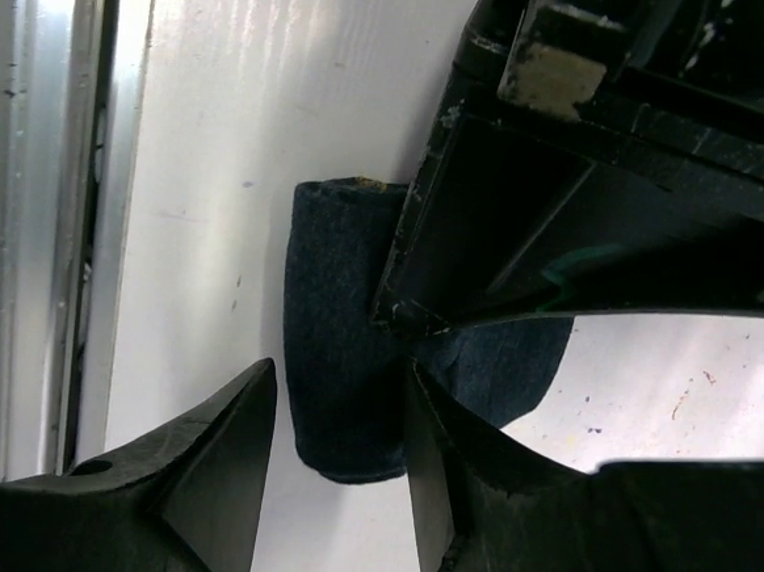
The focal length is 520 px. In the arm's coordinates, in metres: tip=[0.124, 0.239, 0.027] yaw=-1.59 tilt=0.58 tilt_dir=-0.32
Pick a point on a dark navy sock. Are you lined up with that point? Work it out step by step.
Dark navy sock: pixel (345, 365)
Spot straight below the gripper: (336, 371)
Offset right in the picture ≈ 0.003 m
Offset up in the picture ≈ 0.002 m
Picture right, in the arm's axes = (cos(yaw), sin(yaw)) = (cos(-1.59), sin(-1.59)) = (-0.019, -1.000)
Picture up, in the arm's axes = (-sin(yaw), cos(yaw)) = (1.000, -0.019)
Move = offset right × picture right + offset up × picture up = 0.003 × (-0.019, -1.000) + 0.002 × (1.000, -0.019) = (0.002, -0.003) m
Goal = tip + move = (0.124, 0.239) + (0.002, -0.003) = (0.126, 0.236) m
Length of the move = √(0.002² + (-0.003)²) = 0.004 m
Lined up (within 0.02 m)? 0.004 < 0.02, so yes
